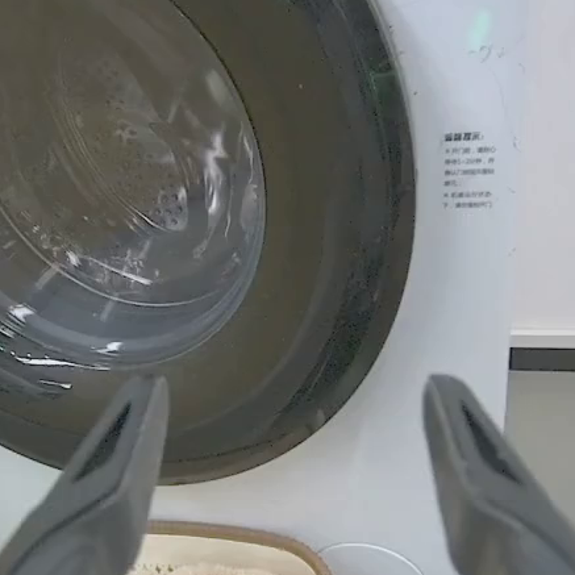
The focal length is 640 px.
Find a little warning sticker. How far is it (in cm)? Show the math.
Location: (469, 148)
Opposite edges: (469, 132), (469, 208)
Apparent span = 208 − 132 = 76 px
Physical span ≈ 4.5 cm
Depth = focal length × physical span / apparent span = 640 × 4.5 / 76 = 37.9 cm
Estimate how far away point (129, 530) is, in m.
0.088
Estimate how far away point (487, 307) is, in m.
0.431
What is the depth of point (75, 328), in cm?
56.9
